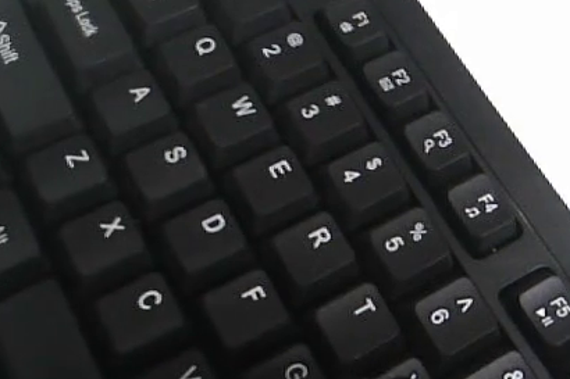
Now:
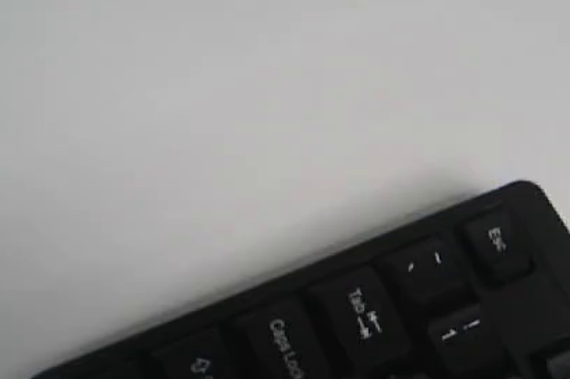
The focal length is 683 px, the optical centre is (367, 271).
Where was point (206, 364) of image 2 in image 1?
[2, 25]
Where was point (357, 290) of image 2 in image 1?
out of view
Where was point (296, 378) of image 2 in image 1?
[88, 32]
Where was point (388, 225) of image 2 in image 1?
out of view
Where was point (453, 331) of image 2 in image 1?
out of view
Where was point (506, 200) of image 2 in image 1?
out of view
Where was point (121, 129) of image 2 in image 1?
out of view
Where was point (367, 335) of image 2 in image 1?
out of view
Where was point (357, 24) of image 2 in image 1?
out of view
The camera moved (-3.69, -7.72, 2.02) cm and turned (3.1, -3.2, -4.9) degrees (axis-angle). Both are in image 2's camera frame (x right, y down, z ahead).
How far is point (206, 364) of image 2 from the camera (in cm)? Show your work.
Same point in image 1: (2, 25)
Lens distortion: small
With the camera's turn undone = (2, 25) rotated by (-3.1, 3.2, 4.9) degrees = (75, 45)
Shift in y = 45 - 364 = -319 px
Pixels from centre = 45 - 271 = -226 px
Depth = (focal length * move down - pixels from centre * move ahead) / shift = (683 * (-7.72) - (-226) * 2.02) / (-319) = (-5272.76 - (-456.52)) / (-319) = -4816.24 / (-319) = 15.1 cm
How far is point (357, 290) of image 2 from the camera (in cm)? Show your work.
Same point in image 1: out of view, so can't triangulate
Depth by eye ≈ 16.2 cm
